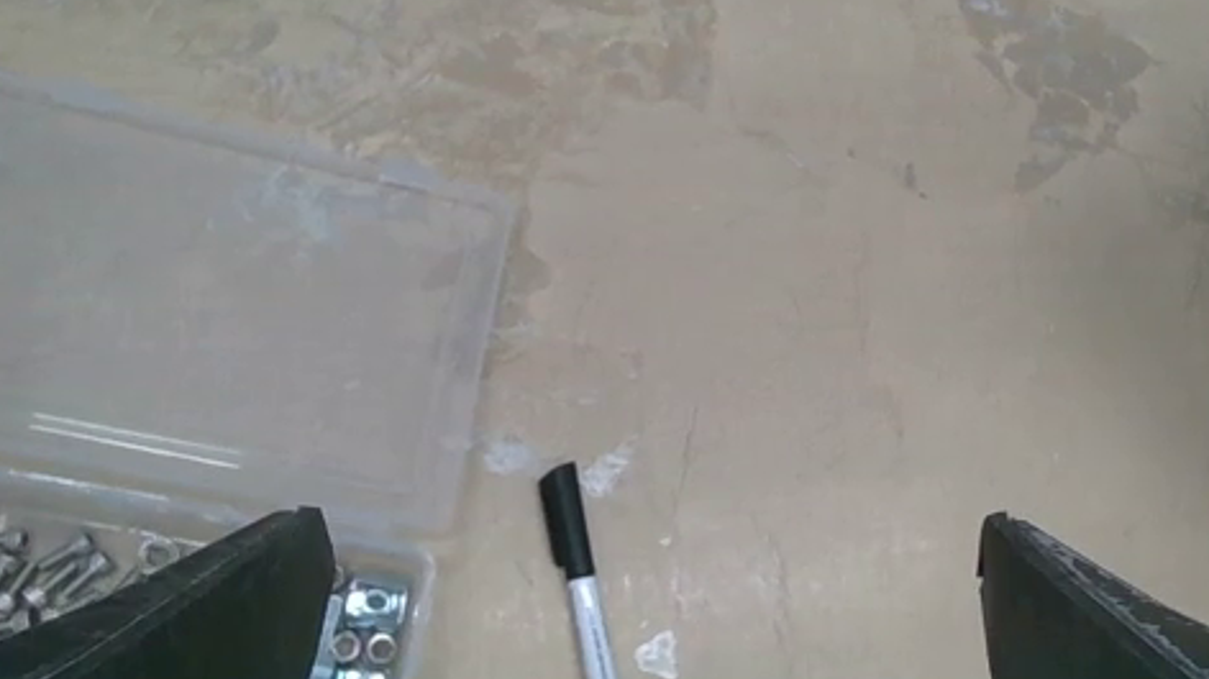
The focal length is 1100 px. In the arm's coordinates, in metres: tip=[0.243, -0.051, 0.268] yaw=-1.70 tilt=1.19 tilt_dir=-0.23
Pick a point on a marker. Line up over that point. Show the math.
Marker: pixel (557, 488)
Going straight down, the gripper lands at: (497, 660)
Gap right in the image ≈ 0.017 m
Gap up in the image ≈ 0.060 m
Image right, in the arm's axes = (cos(yaw), sin(yaw)) = (cos(-1.70), sin(-1.70)) = (-0.129, -0.992)
Image up, in the arm's axes = (-sin(yaw), cos(yaw)) = (0.992, -0.129)
Move = gap right * image right + gap up * image up = 0.017 * (-0.129, -0.992) + 0.060 * (0.992, -0.129) = (0.057, -0.025) m
Goal = tip + move = (0.243, -0.051) + (0.057, -0.025) = (0.300, -0.076) m
Distance to move = sqrt(0.057^2 + (-0.025)^2) = 0.062 m
Lined up before moving (within 0.02 m)? 0.062 >= 0.02, so no
